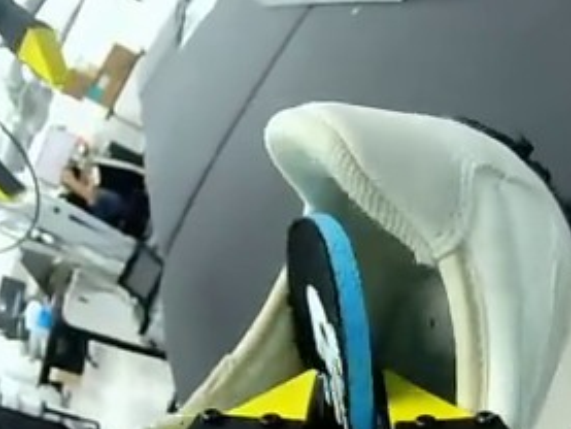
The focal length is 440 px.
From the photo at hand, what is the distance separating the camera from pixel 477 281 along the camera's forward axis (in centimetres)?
8.8

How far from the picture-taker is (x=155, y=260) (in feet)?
6.16

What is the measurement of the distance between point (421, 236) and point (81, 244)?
7.167 feet

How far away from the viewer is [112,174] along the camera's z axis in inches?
161.82

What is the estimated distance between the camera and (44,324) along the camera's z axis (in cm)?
163.9

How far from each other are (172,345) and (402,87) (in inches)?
12.93

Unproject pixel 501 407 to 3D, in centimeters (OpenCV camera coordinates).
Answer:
(4.8, 4.4, 8.3)

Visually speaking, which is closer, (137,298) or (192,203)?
(192,203)

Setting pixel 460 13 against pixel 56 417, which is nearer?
pixel 460 13

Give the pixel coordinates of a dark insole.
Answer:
[332,320]

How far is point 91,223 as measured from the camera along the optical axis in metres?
2.01

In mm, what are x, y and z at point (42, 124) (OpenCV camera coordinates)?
(-962, -343, 1497)

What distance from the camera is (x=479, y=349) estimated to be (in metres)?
0.09

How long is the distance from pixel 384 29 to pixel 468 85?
0.408ft

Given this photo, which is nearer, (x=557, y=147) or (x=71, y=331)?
(x=557, y=147)

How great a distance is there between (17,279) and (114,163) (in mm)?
2157

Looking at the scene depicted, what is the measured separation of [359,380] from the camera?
92 millimetres

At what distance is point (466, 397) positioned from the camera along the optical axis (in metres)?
0.09
